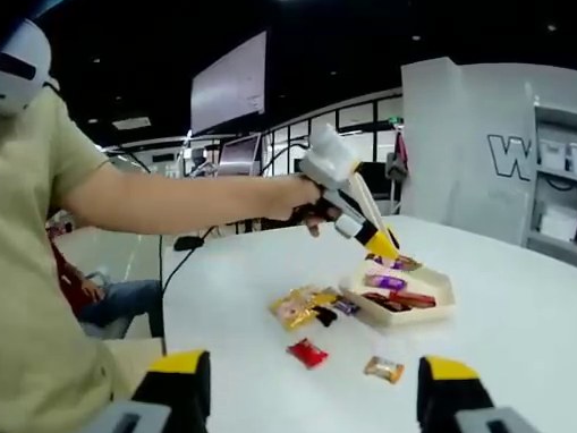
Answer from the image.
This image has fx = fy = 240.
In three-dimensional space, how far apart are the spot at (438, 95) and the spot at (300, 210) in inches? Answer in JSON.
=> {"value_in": 112.0}
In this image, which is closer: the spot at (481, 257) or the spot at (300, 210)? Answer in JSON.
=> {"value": "spot at (300, 210)"}
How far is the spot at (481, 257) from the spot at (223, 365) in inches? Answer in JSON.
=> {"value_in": 29.2}
